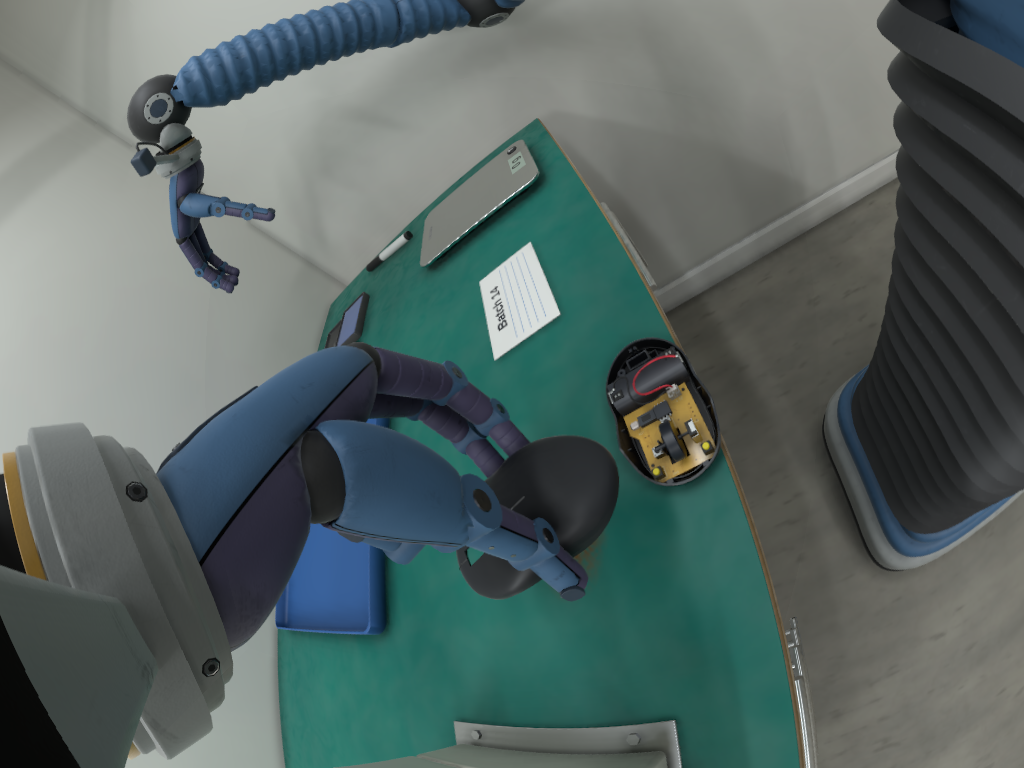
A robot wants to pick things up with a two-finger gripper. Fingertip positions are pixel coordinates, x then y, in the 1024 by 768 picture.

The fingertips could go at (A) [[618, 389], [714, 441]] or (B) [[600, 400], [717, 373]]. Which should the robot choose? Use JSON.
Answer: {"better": "B", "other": "too_narrow"}

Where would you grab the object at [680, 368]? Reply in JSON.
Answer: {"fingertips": [[606, 436], [721, 377]]}

